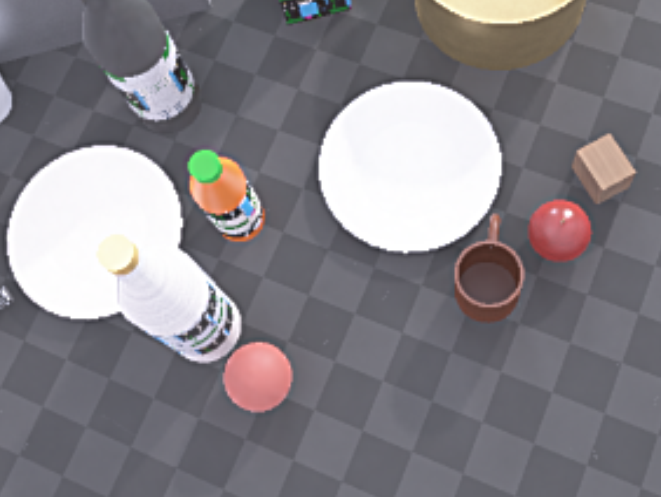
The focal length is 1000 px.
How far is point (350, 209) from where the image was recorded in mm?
1069

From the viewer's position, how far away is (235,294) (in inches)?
42.28

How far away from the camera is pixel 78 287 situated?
3.574 feet

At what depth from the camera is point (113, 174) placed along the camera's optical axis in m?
1.12

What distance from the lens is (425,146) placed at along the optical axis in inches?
42.87

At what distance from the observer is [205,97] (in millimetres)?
1141

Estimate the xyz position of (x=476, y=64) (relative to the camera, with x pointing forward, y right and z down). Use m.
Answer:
(1.102, 0.163, -0.206)

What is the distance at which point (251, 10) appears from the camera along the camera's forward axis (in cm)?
116.4

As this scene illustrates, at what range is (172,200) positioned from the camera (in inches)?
43.11
